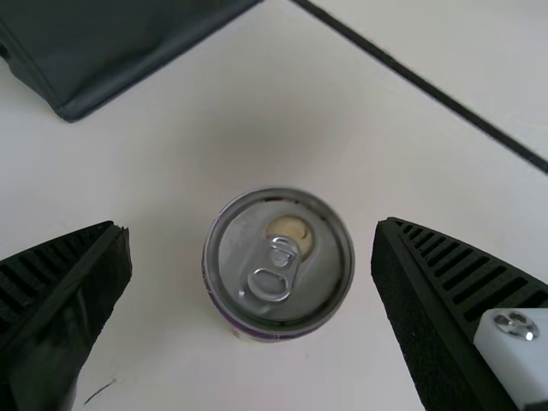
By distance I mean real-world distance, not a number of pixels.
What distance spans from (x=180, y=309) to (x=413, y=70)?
331mm

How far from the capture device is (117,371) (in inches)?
8.86

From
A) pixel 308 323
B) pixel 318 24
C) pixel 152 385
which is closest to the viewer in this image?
pixel 308 323

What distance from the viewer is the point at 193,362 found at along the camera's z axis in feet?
0.760

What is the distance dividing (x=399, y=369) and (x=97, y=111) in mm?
328

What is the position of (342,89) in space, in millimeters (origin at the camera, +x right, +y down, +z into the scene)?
(69, -112, 336)

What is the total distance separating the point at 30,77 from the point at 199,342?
0.252 metres

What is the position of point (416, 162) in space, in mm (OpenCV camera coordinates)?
(134, -36, 313)

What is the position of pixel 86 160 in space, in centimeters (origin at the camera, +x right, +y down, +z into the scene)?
(-15.8, -3.3, 27.9)

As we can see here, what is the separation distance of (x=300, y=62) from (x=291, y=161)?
11.7cm

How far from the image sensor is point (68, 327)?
7.9 cm

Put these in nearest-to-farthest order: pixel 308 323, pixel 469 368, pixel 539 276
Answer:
pixel 469 368, pixel 308 323, pixel 539 276

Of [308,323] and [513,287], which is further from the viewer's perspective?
[308,323]

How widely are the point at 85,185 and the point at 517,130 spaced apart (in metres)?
0.418

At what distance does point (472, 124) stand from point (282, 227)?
27.5 centimetres

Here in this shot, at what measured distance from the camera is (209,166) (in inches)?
11.40

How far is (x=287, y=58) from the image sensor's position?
0.344 meters

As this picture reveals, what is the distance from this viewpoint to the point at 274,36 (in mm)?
354

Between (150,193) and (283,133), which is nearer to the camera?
(150,193)

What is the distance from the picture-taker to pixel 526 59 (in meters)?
0.385

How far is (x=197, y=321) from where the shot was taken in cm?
24.2

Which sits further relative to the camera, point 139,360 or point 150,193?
point 150,193

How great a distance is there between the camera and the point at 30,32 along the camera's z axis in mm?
247
